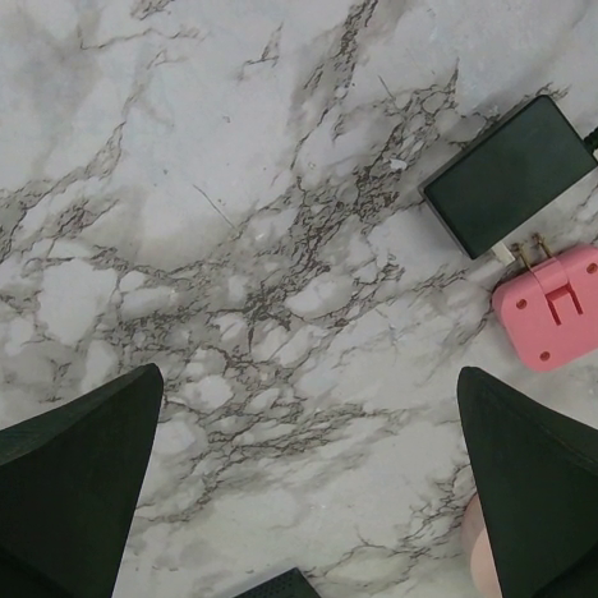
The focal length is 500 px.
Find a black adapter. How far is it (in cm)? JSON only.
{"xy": [529, 156], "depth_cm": 23.4}
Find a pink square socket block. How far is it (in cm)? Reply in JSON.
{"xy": [566, 307], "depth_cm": 26.8}
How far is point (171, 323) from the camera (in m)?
0.30
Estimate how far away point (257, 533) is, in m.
0.34
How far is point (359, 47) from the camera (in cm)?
25.1
